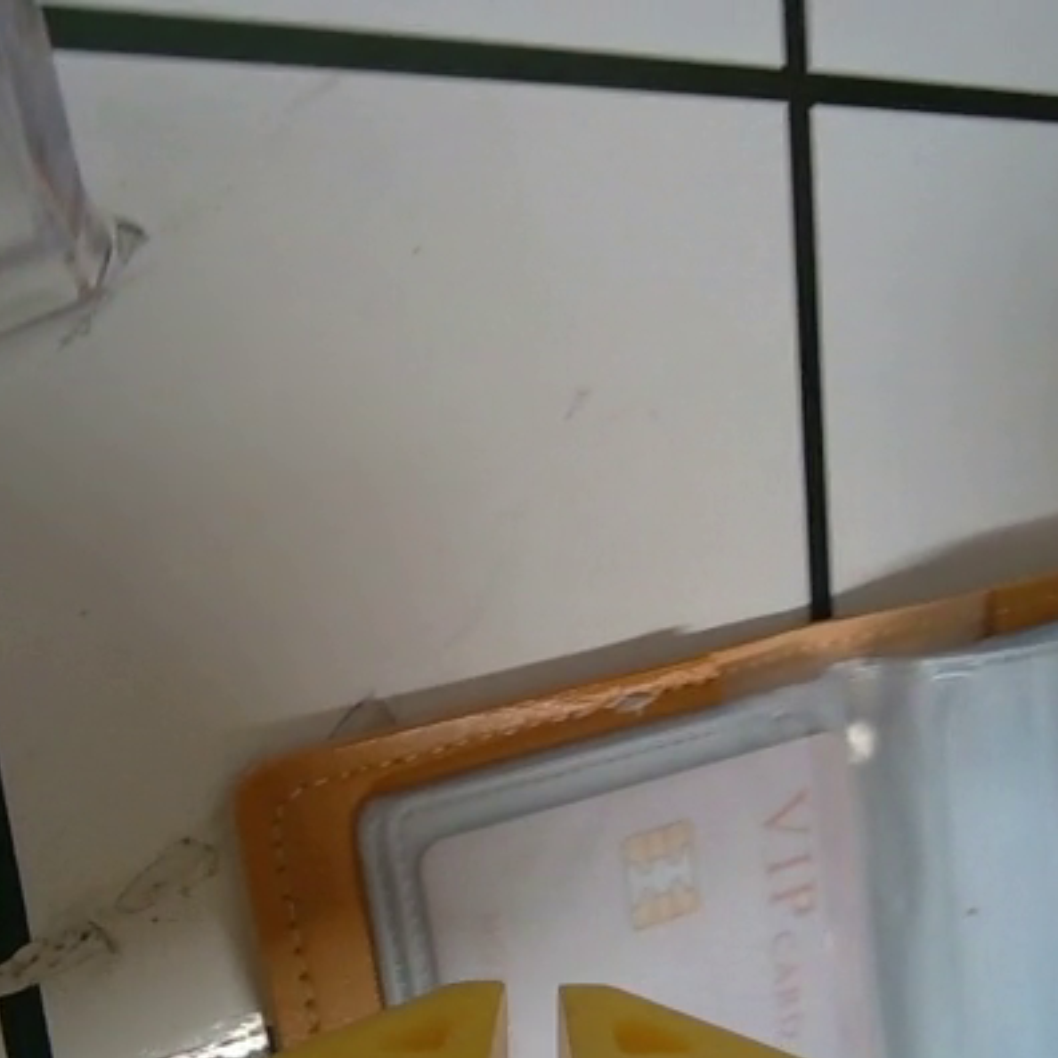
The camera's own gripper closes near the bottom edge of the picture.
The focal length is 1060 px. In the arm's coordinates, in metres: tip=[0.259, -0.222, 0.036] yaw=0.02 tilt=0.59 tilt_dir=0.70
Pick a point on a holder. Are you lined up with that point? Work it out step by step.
Holder: pixel (311, 923)
Going straight down, the gripper lands at: (432, 941)
Gap right in the picture ≈ -0.013 m
Gap up in the picture ≈ 0.004 m
Picture right, in the arm's axes = (cos(yaw), sin(yaw)) = (cos(0.02), sin(0.02)) = (1.000, 0.020)
Picture up, in the arm's axes = (-sin(yaw), cos(yaw)) = (-0.020, 1.000)
Move = gap right × picture right + gap up × picture up = -0.013 × (1.000, 0.020) + 0.004 × (-0.020, 1.000) = (-0.013, 0.004) m
New position = tip + move = (0.259, -0.222) + (-0.013, 0.004) = (0.246, -0.218) m
Distance to move = √((-0.013)² + 0.004²) = 0.014 m
Lined up (within 0.02 m)? 0.014 < 0.02, so yes
